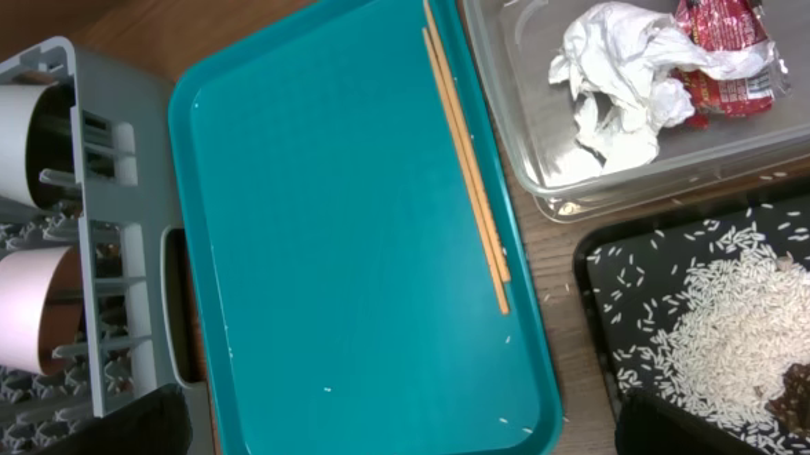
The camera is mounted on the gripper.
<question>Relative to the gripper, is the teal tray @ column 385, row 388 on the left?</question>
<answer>Yes</answer>
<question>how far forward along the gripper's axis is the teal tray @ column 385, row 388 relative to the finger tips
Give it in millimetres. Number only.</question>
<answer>215</answer>
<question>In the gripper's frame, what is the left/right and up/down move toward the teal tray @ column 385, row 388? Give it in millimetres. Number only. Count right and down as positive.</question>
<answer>-15, 189</answer>
